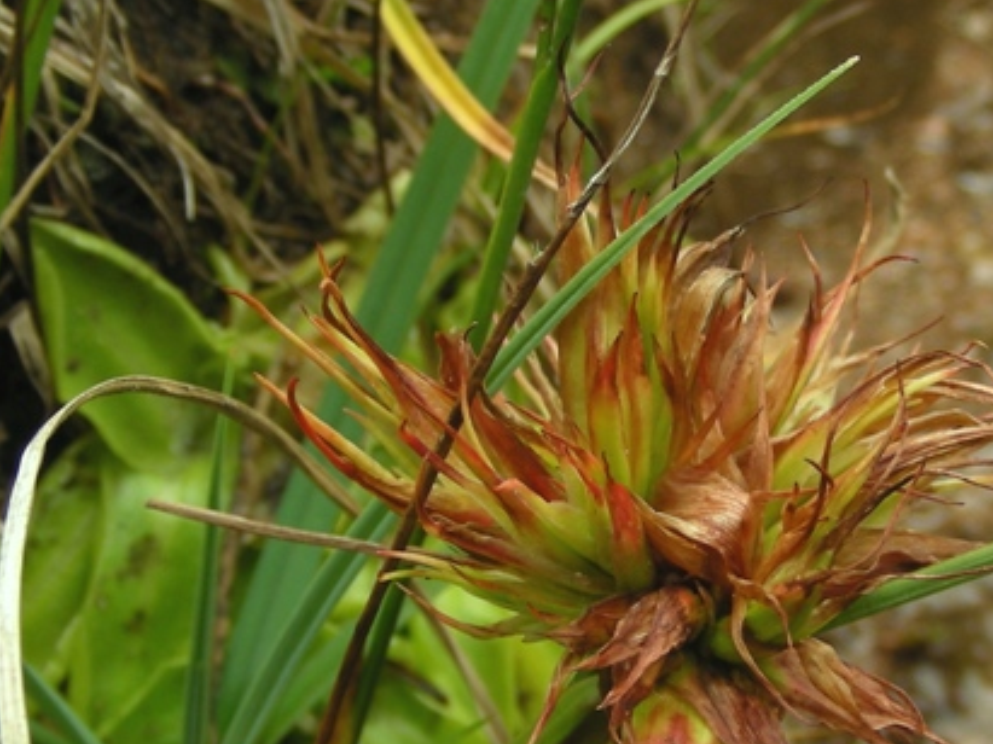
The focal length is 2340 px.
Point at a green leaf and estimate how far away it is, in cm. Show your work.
Pixel: (122, 341)
Edges: (44, 221), (204, 479)
Size in the image = sqrt((204 - 44)^2 + (479 - 221)^2) = 304 px
True size: about 2.3 cm
Distance from the camera = focal length * true size / size in the image = 2340 * 2.3 / 304 = 17.7 cm
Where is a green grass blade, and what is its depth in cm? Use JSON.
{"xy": [385, 310], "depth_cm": 17.3}
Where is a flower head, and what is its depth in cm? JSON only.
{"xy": [692, 549], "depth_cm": 13.9}
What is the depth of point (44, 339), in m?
0.18
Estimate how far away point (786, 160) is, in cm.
26.4
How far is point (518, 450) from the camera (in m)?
0.14
